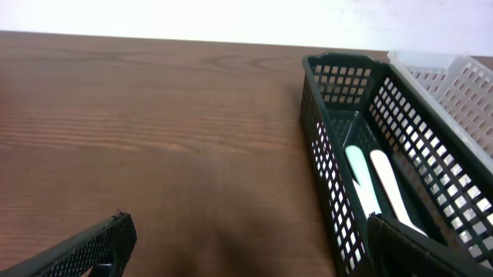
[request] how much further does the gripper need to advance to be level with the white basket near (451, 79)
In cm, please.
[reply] 31.1 centimetres
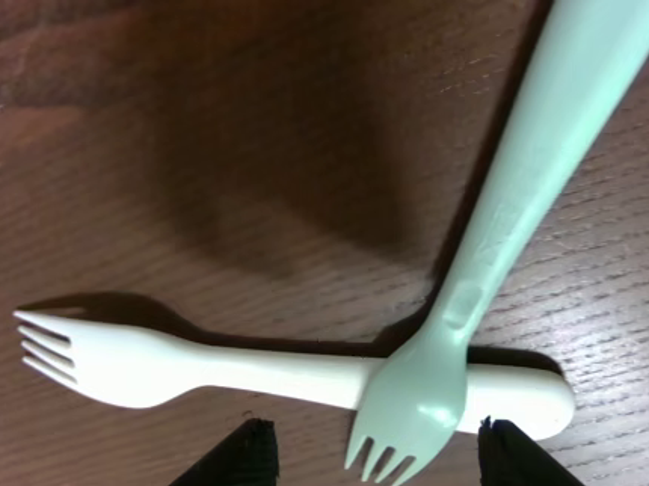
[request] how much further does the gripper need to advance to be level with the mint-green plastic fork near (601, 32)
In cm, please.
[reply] 4.0 centimetres
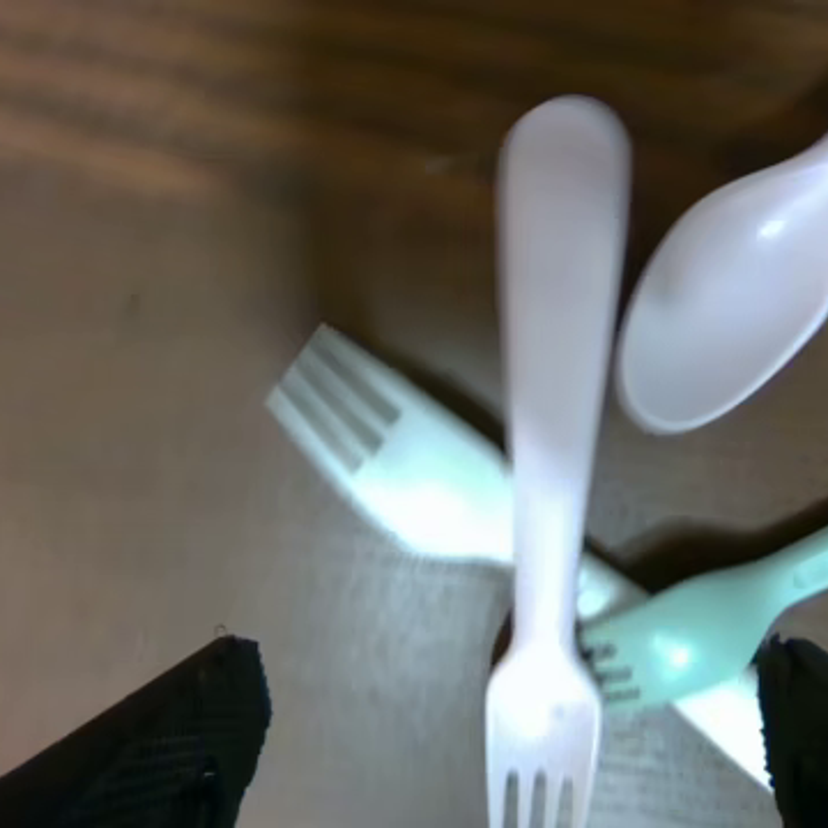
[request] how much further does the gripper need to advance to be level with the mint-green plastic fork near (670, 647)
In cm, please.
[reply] 4.4 centimetres
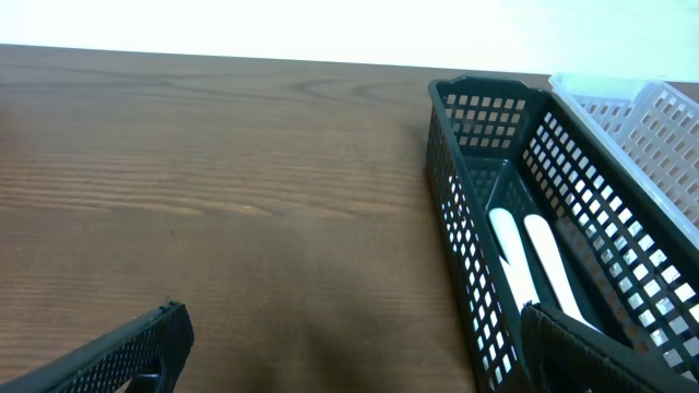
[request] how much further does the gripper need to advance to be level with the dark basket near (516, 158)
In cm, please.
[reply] 29.1 centimetres
